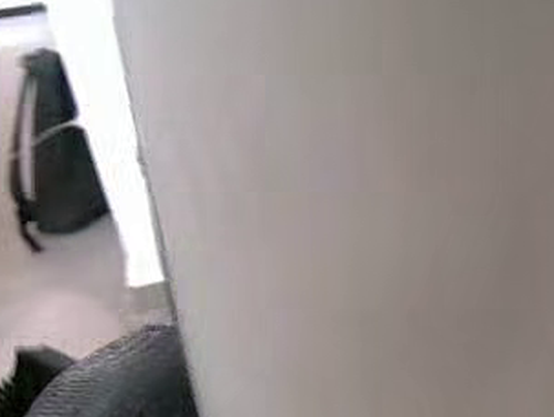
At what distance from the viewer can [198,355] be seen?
6.3cm

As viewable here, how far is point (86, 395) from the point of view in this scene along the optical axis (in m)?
0.075

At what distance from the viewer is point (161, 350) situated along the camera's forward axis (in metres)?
0.082

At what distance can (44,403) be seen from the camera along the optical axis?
0.076m
